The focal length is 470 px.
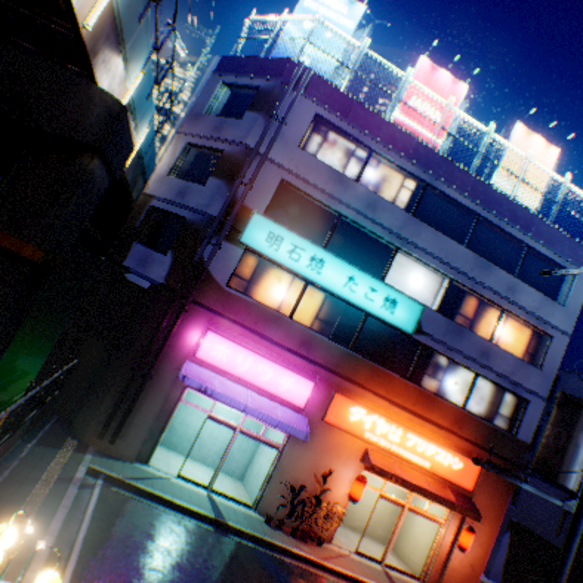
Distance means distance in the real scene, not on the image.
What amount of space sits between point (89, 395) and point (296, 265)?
860 centimetres

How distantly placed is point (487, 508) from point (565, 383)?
34.5 ft

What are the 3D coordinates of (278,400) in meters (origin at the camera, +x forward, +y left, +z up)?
(18.20, 0.48, -4.07)

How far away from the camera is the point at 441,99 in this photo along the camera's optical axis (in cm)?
1981

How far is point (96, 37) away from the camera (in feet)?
32.3

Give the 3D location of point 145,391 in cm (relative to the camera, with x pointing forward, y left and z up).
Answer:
(1643, 501, -339)

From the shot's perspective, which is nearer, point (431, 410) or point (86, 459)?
point (86, 459)

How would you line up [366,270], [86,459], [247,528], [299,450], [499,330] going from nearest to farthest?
1. [86,459]
2. [247,528]
3. [299,450]
4. [366,270]
5. [499,330]

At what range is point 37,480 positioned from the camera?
12.0 m

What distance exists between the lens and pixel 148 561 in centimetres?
1145

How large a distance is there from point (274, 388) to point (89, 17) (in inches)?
510

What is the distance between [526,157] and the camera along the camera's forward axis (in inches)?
823

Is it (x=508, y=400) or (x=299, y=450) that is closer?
(x=299, y=450)

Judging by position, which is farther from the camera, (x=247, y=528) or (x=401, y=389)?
(x=401, y=389)

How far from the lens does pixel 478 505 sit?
19779 millimetres

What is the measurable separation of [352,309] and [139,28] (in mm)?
12289

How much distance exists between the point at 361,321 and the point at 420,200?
5.62 m

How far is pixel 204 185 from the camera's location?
17.7m

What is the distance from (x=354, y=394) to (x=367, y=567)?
241 inches

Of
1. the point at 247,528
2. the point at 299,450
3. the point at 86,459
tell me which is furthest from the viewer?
the point at 299,450

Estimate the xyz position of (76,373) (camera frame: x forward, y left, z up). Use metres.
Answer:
(17.44, 7.89, -2.97)

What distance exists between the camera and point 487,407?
814 inches

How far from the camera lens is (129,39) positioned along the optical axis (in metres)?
11.6
